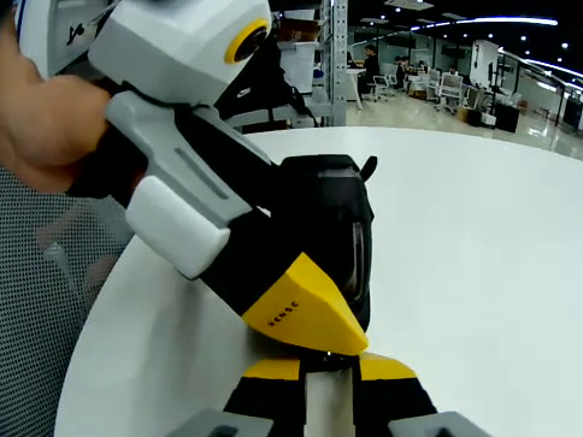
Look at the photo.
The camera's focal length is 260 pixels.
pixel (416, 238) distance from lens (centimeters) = 20
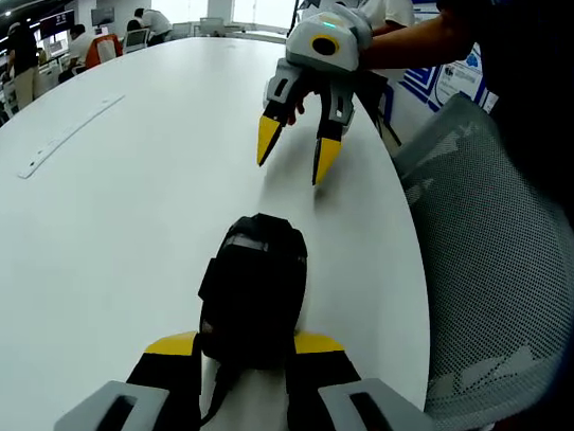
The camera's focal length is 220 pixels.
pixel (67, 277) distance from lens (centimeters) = 13
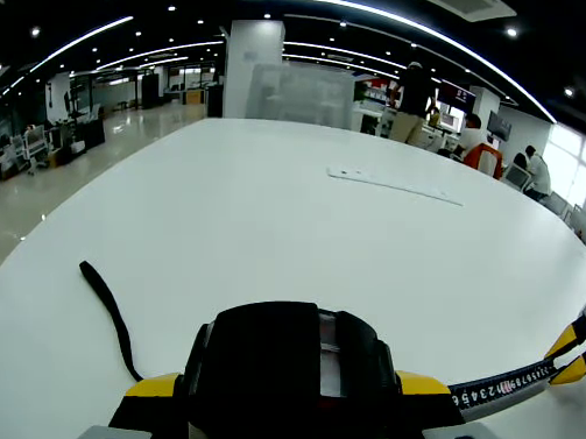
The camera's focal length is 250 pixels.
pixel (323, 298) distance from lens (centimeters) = 19
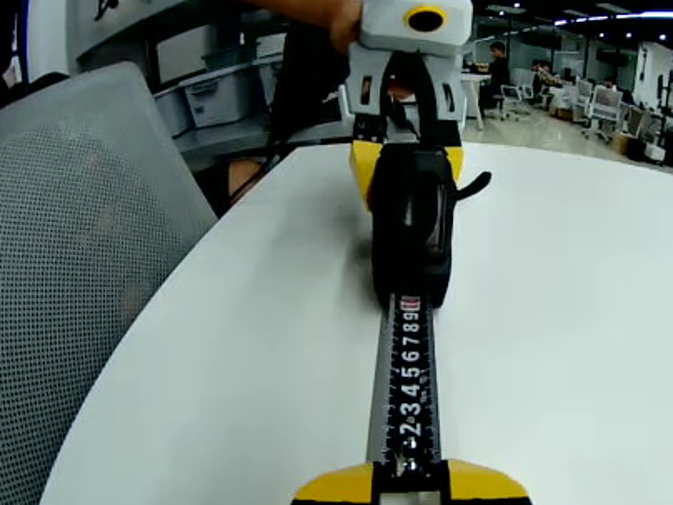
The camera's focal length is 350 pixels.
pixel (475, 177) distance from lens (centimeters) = 40
